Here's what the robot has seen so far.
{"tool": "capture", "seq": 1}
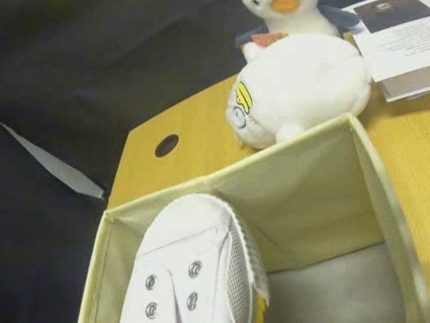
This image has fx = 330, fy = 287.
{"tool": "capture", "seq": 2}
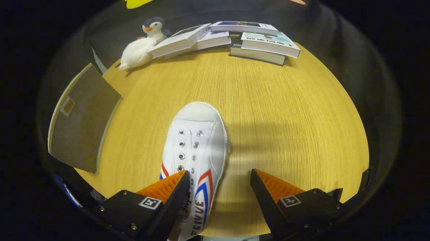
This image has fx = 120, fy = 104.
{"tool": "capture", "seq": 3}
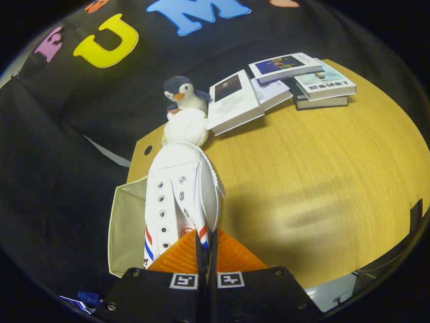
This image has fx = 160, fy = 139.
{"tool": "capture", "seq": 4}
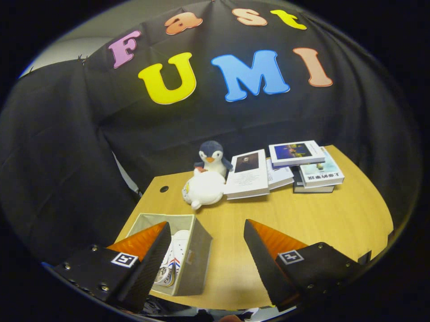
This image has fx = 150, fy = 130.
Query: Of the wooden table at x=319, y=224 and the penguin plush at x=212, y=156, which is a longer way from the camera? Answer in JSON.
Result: {"result": "penguin plush"}
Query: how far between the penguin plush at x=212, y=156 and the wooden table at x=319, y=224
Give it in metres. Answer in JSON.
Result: {"result_m": 0.496}
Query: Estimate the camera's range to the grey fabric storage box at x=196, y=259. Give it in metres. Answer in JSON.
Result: {"result_m": 0.274}
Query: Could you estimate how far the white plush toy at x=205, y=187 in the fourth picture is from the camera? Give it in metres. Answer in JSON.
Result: {"result_m": 0.538}
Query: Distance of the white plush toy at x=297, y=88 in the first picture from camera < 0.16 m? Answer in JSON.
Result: {"result": false}
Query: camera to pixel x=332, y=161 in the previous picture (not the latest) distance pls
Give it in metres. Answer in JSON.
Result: {"result_m": 0.278}
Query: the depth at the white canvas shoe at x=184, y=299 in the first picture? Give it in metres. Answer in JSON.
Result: {"result_m": 0.139}
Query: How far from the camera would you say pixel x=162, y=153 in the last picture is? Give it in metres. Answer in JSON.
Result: {"result_m": 0.913}
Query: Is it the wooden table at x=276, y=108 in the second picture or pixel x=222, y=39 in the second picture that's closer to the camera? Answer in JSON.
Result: {"result": "wooden table at x=276, y=108 in the second picture"}
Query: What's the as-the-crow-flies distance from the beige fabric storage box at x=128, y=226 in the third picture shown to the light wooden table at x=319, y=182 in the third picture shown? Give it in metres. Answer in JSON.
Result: {"result_m": 0.459}
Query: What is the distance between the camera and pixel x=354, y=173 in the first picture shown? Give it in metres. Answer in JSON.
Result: {"result_m": 0.188}
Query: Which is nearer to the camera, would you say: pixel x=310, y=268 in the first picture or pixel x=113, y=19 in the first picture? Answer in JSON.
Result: {"result": "pixel x=310, y=268 in the first picture"}
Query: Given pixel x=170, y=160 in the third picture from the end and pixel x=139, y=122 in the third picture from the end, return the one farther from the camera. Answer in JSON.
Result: {"result": "pixel x=139, y=122 in the third picture from the end"}
